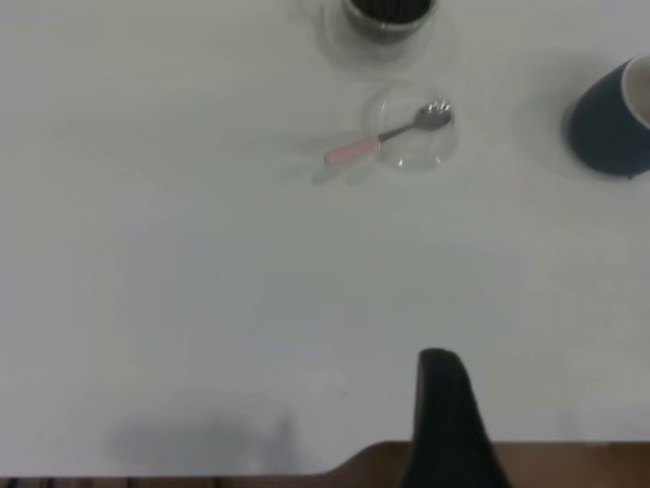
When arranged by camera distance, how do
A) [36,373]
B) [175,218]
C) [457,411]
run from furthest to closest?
[175,218]
[36,373]
[457,411]

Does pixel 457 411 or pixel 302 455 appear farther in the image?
pixel 302 455

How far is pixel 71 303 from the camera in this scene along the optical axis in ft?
1.62

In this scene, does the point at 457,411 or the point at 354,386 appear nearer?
the point at 457,411

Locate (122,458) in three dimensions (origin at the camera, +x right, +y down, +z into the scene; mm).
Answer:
(-157, 156, 472)

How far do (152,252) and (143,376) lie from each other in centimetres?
9.9

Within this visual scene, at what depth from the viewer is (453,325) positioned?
531mm

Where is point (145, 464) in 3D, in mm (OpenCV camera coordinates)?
(-140, 161, 474)

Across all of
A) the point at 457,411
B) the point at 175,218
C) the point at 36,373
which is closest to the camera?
the point at 457,411

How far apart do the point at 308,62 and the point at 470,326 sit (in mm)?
280

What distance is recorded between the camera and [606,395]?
53.4cm

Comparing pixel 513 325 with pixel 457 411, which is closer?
pixel 457 411

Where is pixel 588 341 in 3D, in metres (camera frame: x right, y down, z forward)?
(0.222, 0.078, 0.543)

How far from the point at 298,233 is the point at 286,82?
142 mm

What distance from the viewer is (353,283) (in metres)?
0.53

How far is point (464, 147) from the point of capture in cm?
57.3

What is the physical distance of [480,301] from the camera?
54.0 cm

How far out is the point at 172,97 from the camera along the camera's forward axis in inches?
21.52

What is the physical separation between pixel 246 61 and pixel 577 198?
32.7cm

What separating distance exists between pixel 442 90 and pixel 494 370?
26.0 centimetres

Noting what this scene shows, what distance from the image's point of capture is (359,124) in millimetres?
566

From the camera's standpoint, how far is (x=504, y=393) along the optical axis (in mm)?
523

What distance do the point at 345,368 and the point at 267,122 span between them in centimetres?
22.6
